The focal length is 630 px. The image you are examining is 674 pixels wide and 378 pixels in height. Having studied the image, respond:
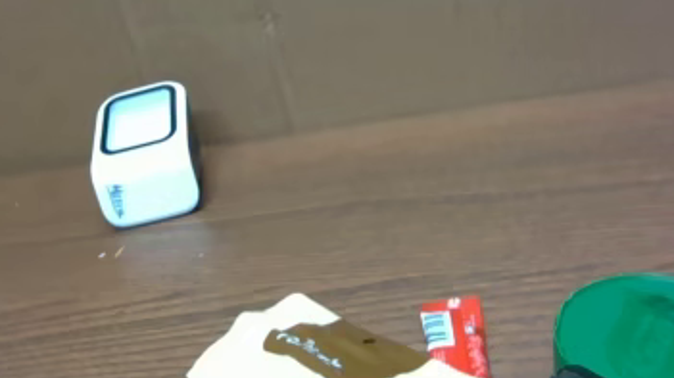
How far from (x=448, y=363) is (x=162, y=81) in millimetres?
442

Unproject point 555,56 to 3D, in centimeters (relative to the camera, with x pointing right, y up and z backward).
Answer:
(19.1, 11.8, -57.9)

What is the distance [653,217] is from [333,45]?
1.017 ft

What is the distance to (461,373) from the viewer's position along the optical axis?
317 mm

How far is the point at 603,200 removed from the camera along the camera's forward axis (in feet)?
1.457

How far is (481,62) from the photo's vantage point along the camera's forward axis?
58.9cm

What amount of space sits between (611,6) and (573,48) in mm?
44

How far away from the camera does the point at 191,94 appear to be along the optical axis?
0.647m

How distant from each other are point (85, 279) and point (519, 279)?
0.320m

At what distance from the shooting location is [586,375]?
92 millimetres

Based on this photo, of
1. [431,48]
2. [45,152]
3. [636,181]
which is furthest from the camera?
[45,152]

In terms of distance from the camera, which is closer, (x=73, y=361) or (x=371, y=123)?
(x=73, y=361)

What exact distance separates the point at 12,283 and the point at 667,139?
52.7 centimetres

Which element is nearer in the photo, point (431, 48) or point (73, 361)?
point (73, 361)

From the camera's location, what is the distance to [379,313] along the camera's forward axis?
38.5cm

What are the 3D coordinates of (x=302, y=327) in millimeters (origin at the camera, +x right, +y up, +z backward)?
(-21, -80, -363)

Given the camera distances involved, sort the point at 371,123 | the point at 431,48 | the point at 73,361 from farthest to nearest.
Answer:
1. the point at 371,123
2. the point at 431,48
3. the point at 73,361

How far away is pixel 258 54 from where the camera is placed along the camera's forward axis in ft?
2.012

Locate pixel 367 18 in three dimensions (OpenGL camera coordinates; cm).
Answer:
(2.7, 15.8, -58.0)

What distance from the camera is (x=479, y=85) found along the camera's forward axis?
600mm

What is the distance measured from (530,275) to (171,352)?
0.224 meters

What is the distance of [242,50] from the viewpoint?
61.3cm

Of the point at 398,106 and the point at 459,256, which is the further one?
the point at 398,106
